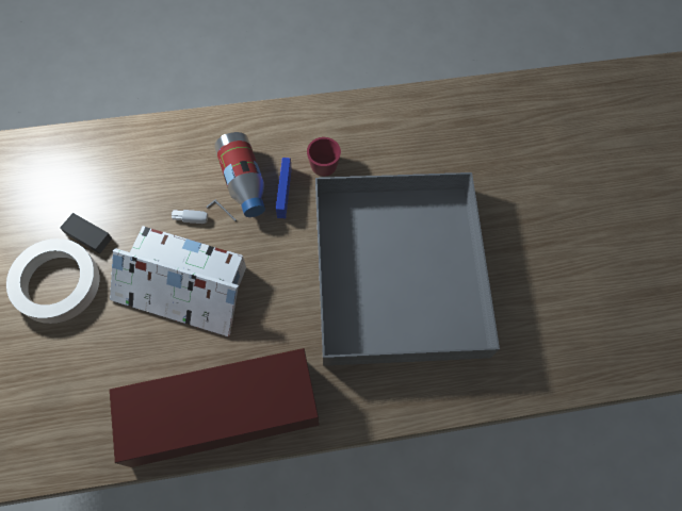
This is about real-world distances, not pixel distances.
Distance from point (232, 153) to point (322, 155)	13.4 cm
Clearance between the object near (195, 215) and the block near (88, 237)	8.5 cm
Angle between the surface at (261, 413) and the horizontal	0 degrees
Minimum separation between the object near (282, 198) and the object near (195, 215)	9.6 cm
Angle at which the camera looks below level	67 degrees
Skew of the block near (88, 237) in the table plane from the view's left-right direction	30 degrees
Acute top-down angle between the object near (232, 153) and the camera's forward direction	23 degrees
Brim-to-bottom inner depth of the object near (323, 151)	3.4 cm
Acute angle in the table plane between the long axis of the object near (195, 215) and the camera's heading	88 degrees
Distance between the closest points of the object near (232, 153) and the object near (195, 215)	4.0 cm
